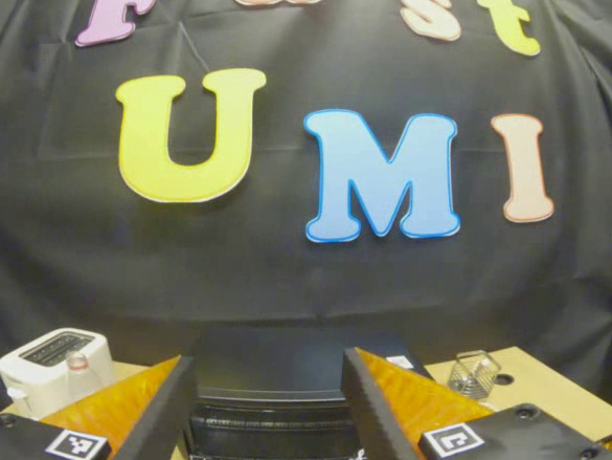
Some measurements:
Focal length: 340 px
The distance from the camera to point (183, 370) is 13.1 cm.
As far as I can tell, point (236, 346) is 50.4 cm from the camera.
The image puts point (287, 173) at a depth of 68.5 cm.
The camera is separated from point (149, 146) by 65.2 cm.
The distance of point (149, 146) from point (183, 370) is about 65.9 cm.
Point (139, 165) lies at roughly 65.1 cm from the camera.
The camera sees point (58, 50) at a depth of 61.0 cm.
